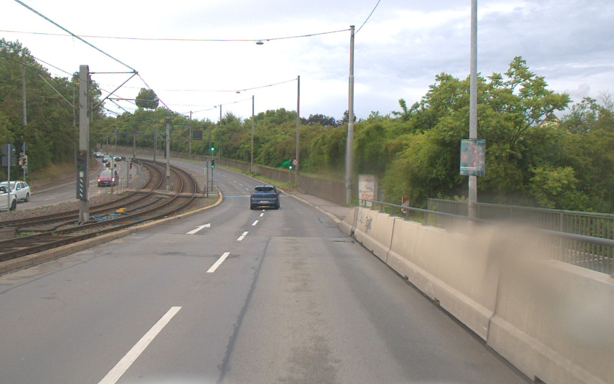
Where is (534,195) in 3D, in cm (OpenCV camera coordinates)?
(923, 14, 2368)

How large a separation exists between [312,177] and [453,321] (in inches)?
1987

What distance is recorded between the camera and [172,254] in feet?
42.4

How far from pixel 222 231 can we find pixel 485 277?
43.5ft

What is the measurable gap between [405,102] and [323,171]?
19.2 metres

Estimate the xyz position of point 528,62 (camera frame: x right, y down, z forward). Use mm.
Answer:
(8599, -4772, 22615)

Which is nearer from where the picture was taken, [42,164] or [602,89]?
[602,89]

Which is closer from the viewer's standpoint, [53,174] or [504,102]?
[504,102]

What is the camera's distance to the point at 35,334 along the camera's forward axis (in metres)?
6.04

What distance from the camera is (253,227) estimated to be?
20833mm

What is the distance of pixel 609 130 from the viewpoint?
2856cm

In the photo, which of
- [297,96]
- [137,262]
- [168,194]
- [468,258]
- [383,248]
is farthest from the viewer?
[297,96]

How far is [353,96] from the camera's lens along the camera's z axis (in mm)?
37830

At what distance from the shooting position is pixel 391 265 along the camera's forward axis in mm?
11431

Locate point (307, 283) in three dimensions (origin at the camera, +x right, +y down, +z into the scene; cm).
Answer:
(1, 138, 933)

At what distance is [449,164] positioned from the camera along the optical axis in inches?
940

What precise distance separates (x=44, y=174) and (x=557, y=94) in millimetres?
59627

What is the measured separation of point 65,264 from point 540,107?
17431mm

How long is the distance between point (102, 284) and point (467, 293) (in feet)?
17.8

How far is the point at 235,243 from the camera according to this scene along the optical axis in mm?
15356

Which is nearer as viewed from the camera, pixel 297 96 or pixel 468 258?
pixel 468 258

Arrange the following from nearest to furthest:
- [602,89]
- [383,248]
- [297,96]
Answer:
[383,248] → [602,89] → [297,96]

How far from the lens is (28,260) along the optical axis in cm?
1076
